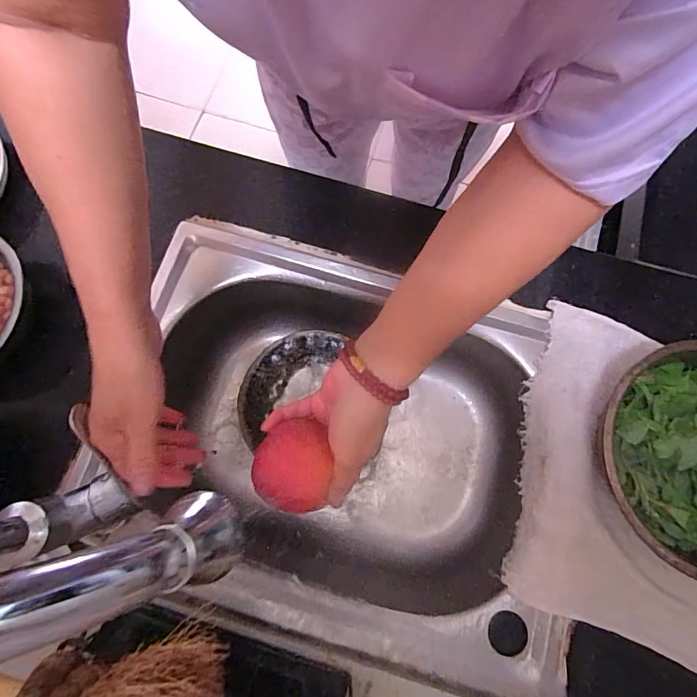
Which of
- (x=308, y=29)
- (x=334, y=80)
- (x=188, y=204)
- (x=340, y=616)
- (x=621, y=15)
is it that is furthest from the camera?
(x=188, y=204)

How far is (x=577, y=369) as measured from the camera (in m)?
0.47

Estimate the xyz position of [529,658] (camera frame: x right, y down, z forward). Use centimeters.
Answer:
(17.8, 30.1, 42.4)

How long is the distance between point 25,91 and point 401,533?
59.6 cm

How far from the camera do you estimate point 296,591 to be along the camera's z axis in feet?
1.43

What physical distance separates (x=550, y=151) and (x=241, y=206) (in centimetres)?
39.3

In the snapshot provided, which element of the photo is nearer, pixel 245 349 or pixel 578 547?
pixel 578 547

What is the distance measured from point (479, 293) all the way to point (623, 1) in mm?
168

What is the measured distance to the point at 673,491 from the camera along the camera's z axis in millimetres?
426

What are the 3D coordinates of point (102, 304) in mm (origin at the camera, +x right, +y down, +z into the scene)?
(-174, -33, 301)

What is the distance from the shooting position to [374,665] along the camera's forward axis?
41.6cm

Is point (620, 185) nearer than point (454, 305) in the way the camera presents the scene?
Yes

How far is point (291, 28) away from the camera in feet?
0.74

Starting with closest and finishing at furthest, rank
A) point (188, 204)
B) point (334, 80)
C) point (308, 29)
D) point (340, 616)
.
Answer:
point (308, 29), point (334, 80), point (340, 616), point (188, 204)

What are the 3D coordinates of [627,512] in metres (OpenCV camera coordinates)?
(0.262, 0.151, 0.394)

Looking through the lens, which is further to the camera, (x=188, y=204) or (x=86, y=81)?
(x=188, y=204)

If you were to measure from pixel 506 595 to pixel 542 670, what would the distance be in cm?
6.7

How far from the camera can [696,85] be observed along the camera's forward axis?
0.19 m

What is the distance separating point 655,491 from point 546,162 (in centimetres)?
37.2

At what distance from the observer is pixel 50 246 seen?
53.4 cm

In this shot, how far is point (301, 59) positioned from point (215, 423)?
477 mm

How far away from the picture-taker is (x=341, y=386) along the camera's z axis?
34.2cm

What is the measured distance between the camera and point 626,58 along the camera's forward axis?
175 millimetres
